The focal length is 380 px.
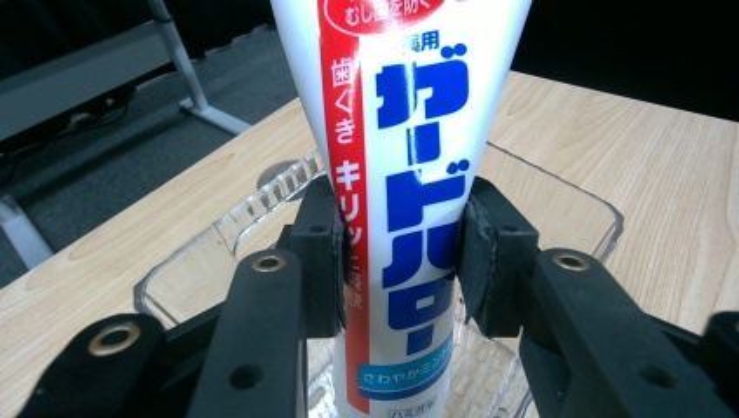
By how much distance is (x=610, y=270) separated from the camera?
0.723 feet

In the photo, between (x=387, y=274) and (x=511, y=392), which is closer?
(x=387, y=274)

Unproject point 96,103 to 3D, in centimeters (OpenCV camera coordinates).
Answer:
(-112.6, -43.7, 154.8)

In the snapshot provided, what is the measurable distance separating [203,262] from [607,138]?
12.58 inches

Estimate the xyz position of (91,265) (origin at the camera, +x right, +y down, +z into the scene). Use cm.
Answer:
(-18.5, 3.7, 25.0)

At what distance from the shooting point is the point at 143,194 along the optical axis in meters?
1.226

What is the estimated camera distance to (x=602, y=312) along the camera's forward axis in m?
0.061

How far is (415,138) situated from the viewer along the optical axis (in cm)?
8.1

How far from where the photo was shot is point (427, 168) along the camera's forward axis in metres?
0.084

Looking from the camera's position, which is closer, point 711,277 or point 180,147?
point 711,277

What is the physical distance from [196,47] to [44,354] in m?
1.999

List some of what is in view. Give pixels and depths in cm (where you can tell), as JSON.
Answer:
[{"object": "tube", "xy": [410, 175], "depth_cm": 8.4}, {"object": "clear plastic container", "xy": [558, 197]}]

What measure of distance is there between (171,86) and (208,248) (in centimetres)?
193.0

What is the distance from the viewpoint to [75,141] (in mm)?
1469

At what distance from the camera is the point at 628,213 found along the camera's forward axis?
251 mm

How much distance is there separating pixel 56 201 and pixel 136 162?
266 mm

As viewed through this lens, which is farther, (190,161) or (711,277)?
(190,161)

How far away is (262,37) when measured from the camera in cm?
210.4
